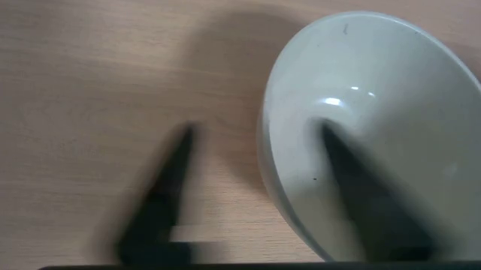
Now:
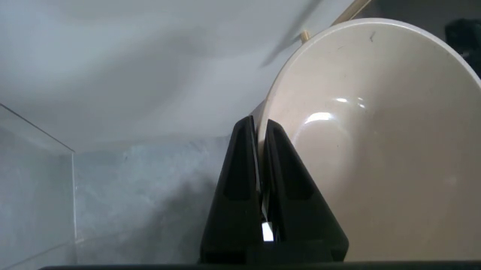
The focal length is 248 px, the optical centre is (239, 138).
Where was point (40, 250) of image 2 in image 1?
out of view
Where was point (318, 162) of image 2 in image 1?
out of view
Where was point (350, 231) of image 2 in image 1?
out of view
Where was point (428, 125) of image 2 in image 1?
out of view
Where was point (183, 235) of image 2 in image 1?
out of view
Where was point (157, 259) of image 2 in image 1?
out of view
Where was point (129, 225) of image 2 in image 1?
out of view
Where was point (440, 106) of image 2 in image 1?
out of view
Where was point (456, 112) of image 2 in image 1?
out of view
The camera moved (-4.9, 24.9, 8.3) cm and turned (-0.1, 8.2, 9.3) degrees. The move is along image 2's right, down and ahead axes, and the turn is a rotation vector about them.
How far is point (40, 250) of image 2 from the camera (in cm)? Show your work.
Match in image 1: out of view, so can't triangulate
Depth by eye ≈ 46.4 cm
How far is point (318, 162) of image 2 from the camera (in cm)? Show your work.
Match in image 1: out of view, so can't triangulate
Depth by eye ≈ 17.0 cm
